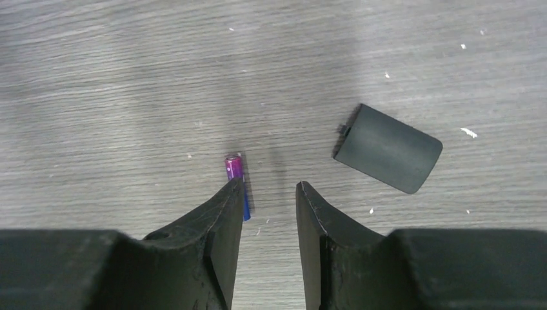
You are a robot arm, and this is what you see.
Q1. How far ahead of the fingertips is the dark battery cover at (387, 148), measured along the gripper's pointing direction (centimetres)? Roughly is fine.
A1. approximately 3 centimetres

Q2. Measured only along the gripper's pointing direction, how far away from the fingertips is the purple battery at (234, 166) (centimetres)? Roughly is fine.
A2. approximately 3 centimetres

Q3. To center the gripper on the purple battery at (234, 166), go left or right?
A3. left

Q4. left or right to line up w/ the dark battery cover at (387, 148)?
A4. right

